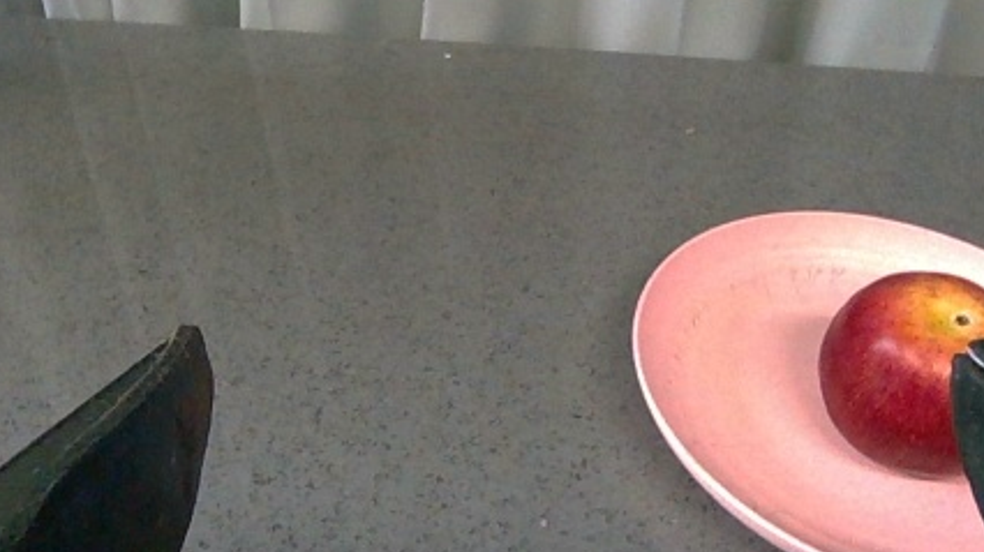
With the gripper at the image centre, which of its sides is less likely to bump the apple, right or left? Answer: left
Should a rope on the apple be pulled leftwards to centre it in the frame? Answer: yes
